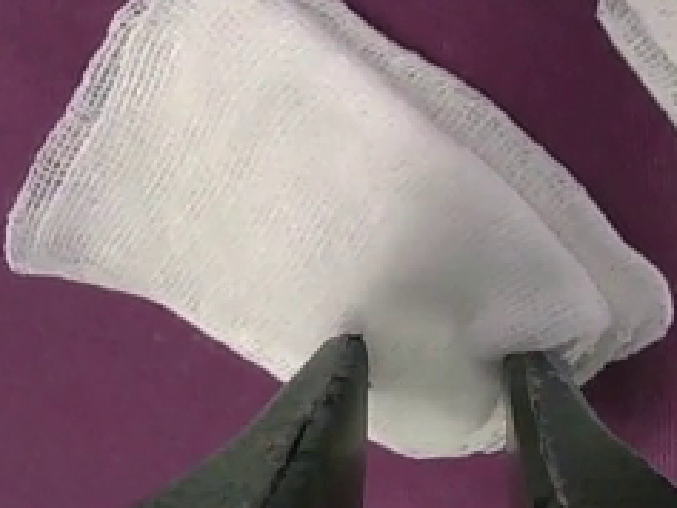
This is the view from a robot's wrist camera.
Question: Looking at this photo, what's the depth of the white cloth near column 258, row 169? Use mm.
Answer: 135 mm

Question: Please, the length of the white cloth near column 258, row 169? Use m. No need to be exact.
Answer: 0.07 m

